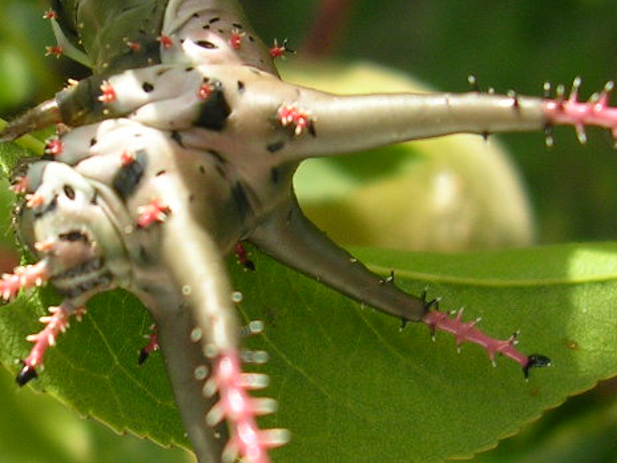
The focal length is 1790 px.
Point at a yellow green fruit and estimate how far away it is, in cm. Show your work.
Position in the image: (410, 184)
Opposite edges: (287, 77), (529, 234)
Size in pixels = sqrt((529 - 287)**2 + (234 - 77)**2) = 288 px
Actual size ~ 2.8 cm
Distance = focal length * actual size / size in pixels = 1790 * 2.8 / 288 = 17.4 cm
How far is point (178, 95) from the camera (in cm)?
10.0
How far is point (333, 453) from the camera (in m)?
0.111
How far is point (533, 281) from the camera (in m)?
0.112
